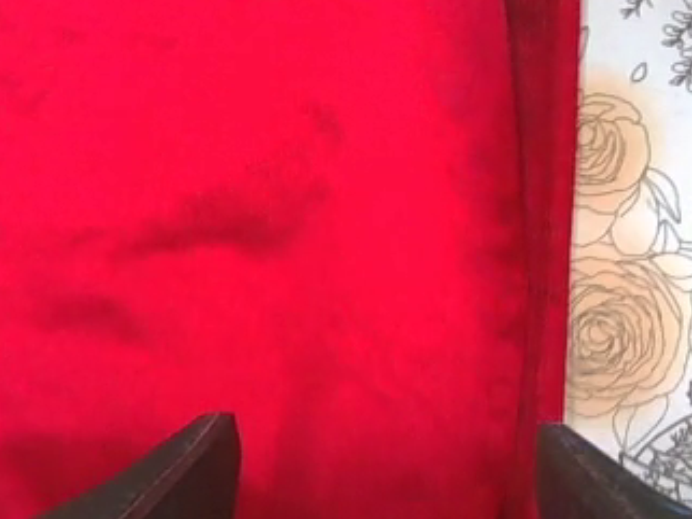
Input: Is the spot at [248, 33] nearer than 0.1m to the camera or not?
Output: no
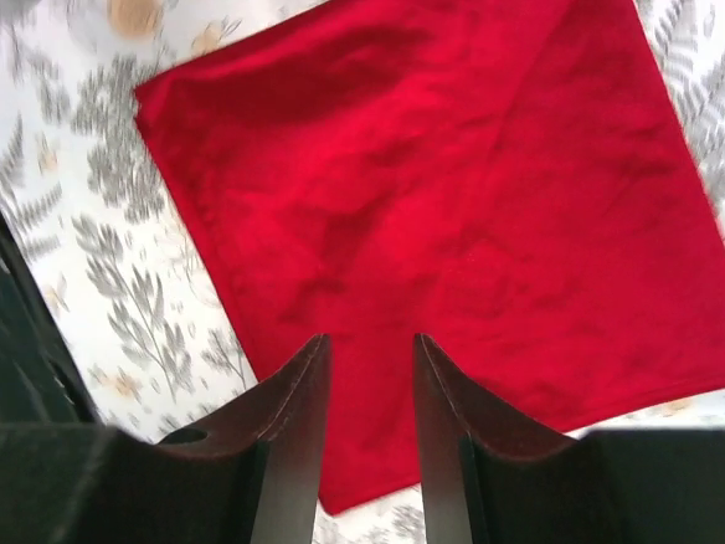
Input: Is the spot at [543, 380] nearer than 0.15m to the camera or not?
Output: no
